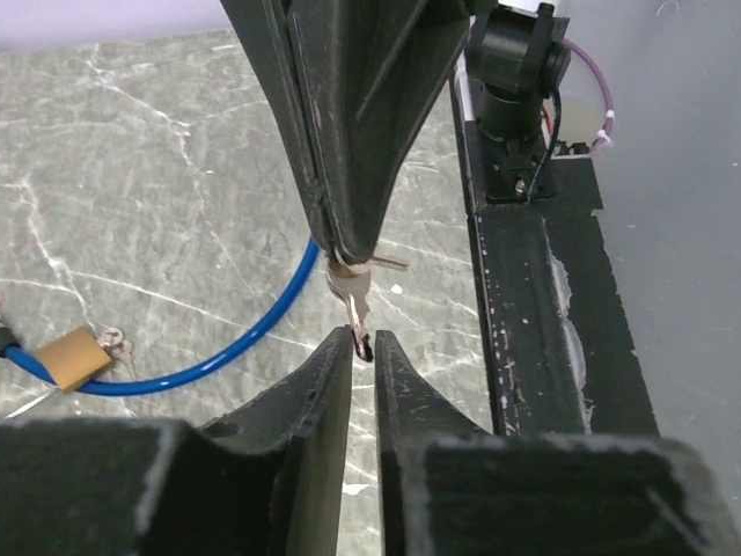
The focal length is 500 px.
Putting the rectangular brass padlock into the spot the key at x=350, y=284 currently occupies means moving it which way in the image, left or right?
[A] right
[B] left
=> [A] right
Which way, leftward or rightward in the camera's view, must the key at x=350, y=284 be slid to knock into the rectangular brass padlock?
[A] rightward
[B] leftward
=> [B] leftward
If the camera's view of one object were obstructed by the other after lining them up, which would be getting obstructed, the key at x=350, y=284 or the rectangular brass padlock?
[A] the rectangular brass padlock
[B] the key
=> [A] the rectangular brass padlock
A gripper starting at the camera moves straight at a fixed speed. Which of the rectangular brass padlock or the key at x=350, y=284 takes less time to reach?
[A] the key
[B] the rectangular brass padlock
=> [A] the key
